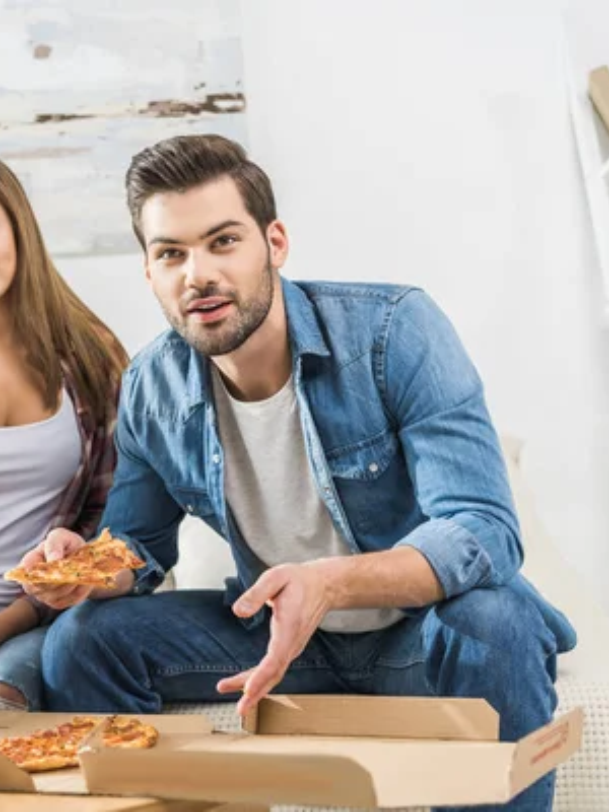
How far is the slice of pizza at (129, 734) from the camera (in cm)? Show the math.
Endpoints: (101, 730), (159, 735)
Real size ≈ 5.7 cm
Size in the image = √((159 − 101)² + (735 − 730)²) = 58 px
Focal length ≈ 1350 px
Depth = focal length × real size ÷ size in the image = 1350 × 5.7 ÷ 58 = 132.7 cm
